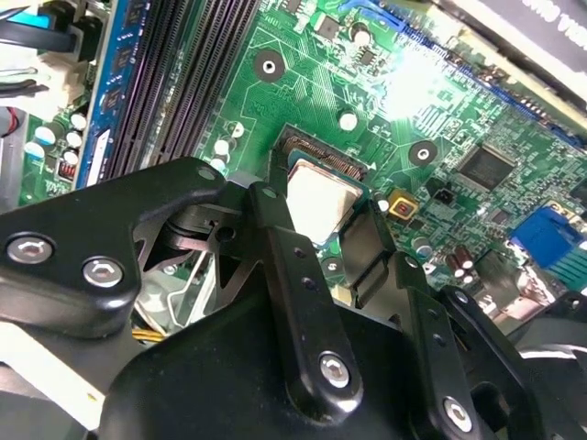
Q1. Camera distance of the spot at x=165, y=65? Round it. Reply in plain English.
A1. I'd say 14 cm.

Q2. Which one is deeper in the image, the spot at x=564, y=109 or the spot at x=458, y=72? Reply in plain English.
A2. The spot at x=458, y=72.

Q3. Distance of the spot at x=570, y=310 from the lens? Round it. Reply in plain English.
A3. Somewhere near 13 cm.

Q4. How much distance separates the camera from the spot at x=227, y=86? Round it. Reply in plain English.
A4. Its depth is about 14 cm.

Q5. Which one is deeper in the image, the spot at x=171, y=287 or the spot at x=113, y=274? Reply in plain English.
A5. The more distant is the spot at x=171, y=287.

Q6. Estimate the true distance between the spot at x=458, y=72 and the spot at x=171, y=287. Round it. Reply in plain English.
A6. Straight line: 18 cm.

Q7. Estimate how far the spot at x=165, y=65 lies from the spot at x=113, y=274 in the physical scene. Round it. Reply in plain English.
A7. Estimated: 10 cm.

